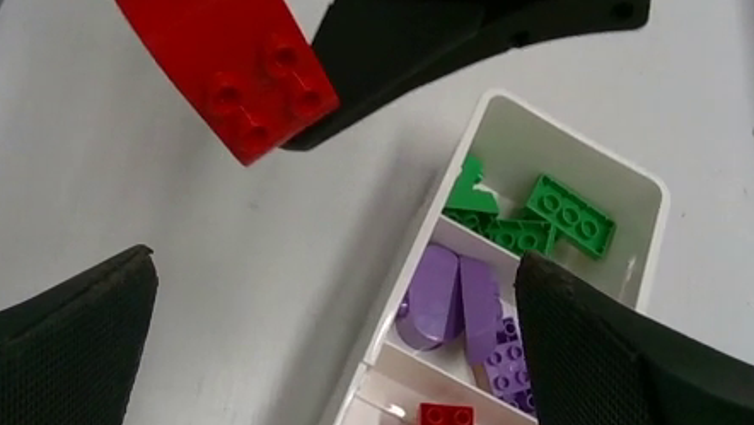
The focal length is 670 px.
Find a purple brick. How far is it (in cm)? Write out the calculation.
Position in the image: (483, 309)
Edges: (478, 262), (486, 357)
Size in the image = √((486 - 478)² + (357 - 262)²) = 95 px
True size ≈ 6.0 cm
Depth = focal length · true size / size in the image = 670 · 6.0 / 95 = 42.3 cm
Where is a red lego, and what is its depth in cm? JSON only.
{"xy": [217, 28], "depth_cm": 15.0}
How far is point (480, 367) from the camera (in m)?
0.435
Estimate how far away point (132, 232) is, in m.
0.429
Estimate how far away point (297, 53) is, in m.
0.159
